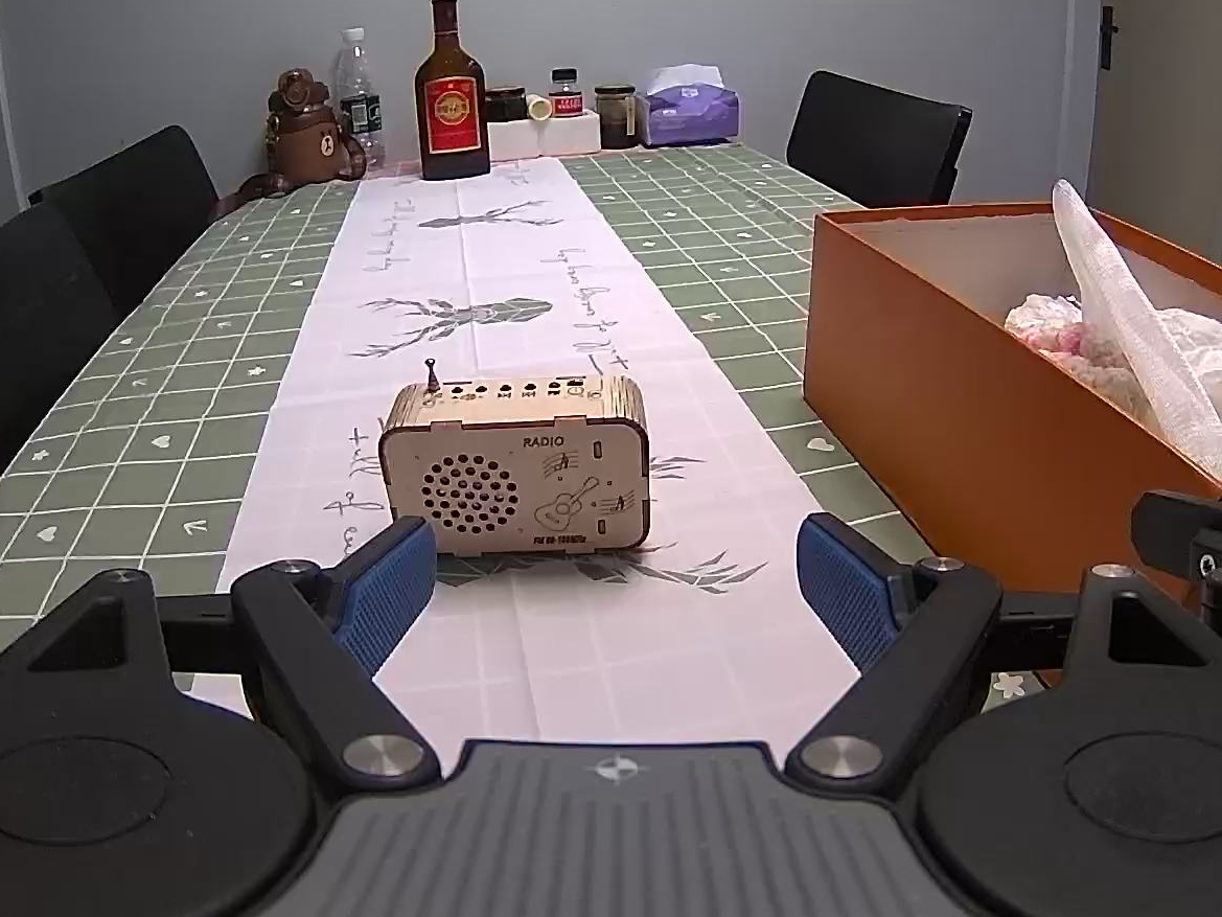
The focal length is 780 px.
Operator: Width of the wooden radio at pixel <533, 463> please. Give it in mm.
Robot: Roughly 78 millimeters.
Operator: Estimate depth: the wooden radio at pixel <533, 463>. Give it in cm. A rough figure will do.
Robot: I'd say 33 centimeters.
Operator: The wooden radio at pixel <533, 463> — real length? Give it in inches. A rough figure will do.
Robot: Roughly 4 inches at its longest.
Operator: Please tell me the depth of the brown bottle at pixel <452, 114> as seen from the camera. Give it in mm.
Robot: About 1024 millimeters from the camera.
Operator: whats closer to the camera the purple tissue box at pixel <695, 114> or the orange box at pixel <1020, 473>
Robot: Closer: the orange box
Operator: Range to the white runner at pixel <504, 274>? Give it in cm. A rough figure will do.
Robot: 69 centimeters from the camera.
